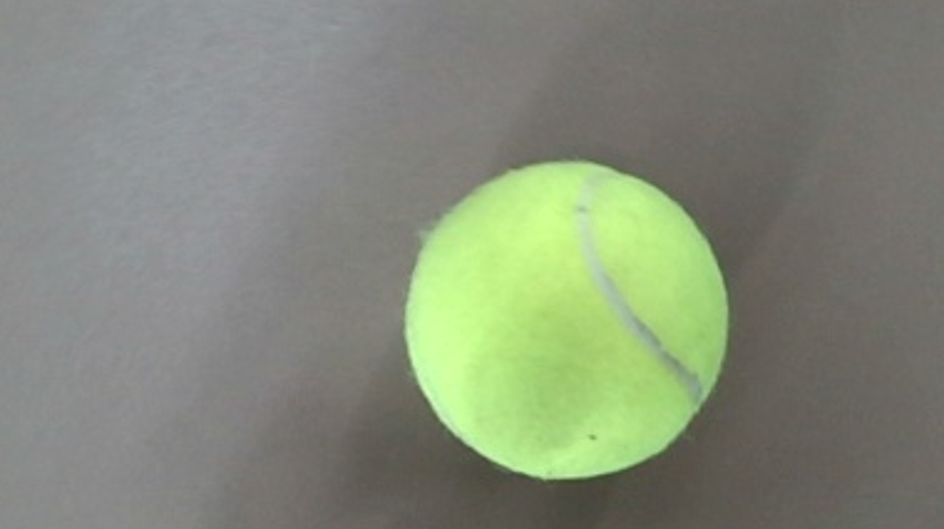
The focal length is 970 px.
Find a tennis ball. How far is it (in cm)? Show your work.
Pixel: (565, 316)
Edges: (406, 320), (726, 320)
Apparent size = 726 - 406 = 320 px
Real size: about 6.1 cm
Distance = focal length * real size / apparent size = 970 * 6.1 / 320 = 18.5 cm
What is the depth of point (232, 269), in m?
0.216
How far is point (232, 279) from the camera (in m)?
0.216
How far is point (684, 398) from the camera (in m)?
0.176
